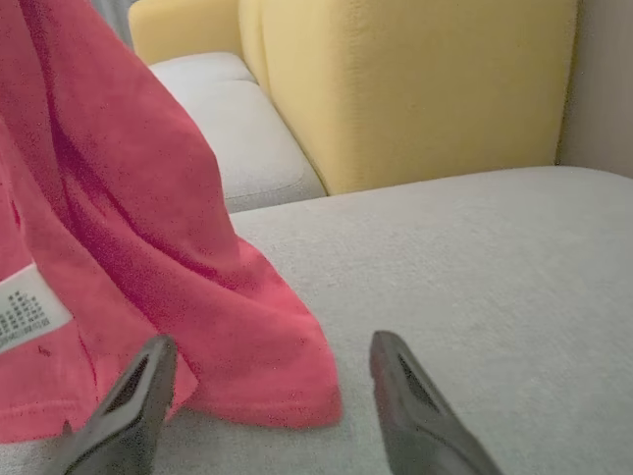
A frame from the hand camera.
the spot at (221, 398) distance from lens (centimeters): 25
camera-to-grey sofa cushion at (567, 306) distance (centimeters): 33
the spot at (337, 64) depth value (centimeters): 63
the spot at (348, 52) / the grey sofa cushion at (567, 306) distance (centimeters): 41
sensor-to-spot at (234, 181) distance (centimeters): 71
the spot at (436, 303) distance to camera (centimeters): 33
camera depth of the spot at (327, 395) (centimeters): 25
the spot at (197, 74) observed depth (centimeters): 178
